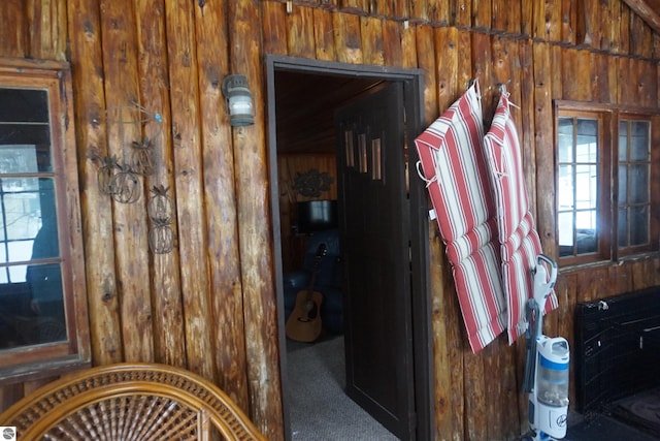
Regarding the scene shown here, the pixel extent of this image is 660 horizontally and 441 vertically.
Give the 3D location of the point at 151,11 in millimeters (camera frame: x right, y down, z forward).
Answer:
(-739, -860, 1644)

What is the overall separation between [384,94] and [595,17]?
64.7 inches

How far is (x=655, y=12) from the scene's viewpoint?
112 inches

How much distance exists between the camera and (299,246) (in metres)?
7.08

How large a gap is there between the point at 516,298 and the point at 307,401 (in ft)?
5.56

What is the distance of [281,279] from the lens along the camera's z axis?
1.85 meters

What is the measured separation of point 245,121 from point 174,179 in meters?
0.39

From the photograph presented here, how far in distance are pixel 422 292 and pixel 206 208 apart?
1.24 meters

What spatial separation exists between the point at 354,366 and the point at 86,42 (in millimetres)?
2508

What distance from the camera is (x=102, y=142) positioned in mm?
1574

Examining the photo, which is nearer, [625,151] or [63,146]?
[63,146]

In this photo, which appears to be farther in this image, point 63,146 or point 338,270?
point 338,270

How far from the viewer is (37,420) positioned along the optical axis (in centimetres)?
133

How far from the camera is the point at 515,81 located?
2426 mm

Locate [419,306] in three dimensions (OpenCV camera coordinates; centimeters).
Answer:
(50, 48, 224)

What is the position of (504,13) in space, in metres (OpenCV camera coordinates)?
(1.04, -1.23, 2.38)

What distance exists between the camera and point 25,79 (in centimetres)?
149

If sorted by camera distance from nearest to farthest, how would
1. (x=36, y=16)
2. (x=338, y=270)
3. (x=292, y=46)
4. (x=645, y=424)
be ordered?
(x=36, y=16)
(x=292, y=46)
(x=645, y=424)
(x=338, y=270)

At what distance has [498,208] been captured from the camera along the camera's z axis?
6.69ft

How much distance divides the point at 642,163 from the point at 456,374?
2.22m

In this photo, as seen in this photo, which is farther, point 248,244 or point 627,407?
point 627,407

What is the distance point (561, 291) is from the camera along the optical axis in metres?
2.70

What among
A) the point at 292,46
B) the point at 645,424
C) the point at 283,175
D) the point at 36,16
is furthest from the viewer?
the point at 283,175
